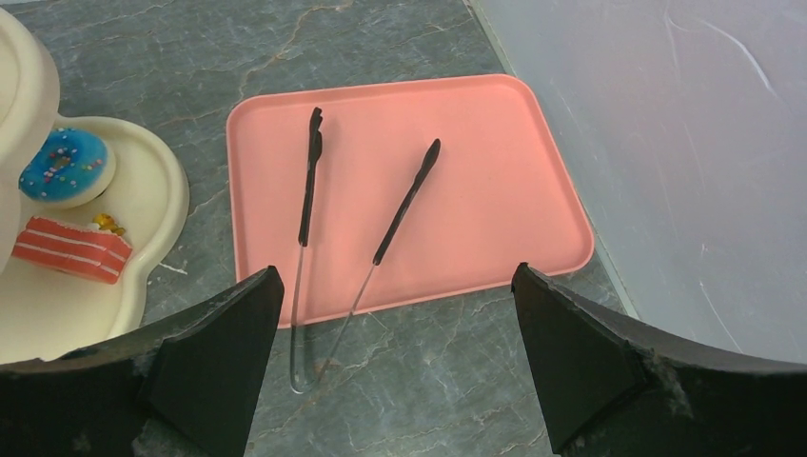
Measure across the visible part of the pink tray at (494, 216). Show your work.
Real size ≈ 30.6 cm
Opposite edges: (233, 218), (561, 163)
Size in pixels = √((561 − 233)² + (218 − 163)²) = 333 px
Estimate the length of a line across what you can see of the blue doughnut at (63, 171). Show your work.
Real size ≈ 6.4 cm
Opposite edges: (42, 201), (90, 133)
Size in pixels = √((90 − 42)² + (201 − 133)²) = 83 px
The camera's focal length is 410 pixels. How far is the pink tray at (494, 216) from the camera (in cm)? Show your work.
Distance = focal length × real size / size in pixels = 410 × 30.6 / 333 = 37.7 cm
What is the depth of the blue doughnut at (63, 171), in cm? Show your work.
Distance = focal length × real size / size in pixels = 410 × 6.4 / 83 = 31.6 cm
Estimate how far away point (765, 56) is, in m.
0.25
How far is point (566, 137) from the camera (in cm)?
43.9
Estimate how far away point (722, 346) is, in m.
0.33
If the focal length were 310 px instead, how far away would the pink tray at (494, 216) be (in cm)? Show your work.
Distance = focal length × real size / size in pixels = 310 × 30.6 / 333 = 28.5 cm
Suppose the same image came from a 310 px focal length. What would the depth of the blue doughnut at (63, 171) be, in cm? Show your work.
Distance = focal length × real size / size in pixels = 310 × 6.4 / 83 = 23.9 cm
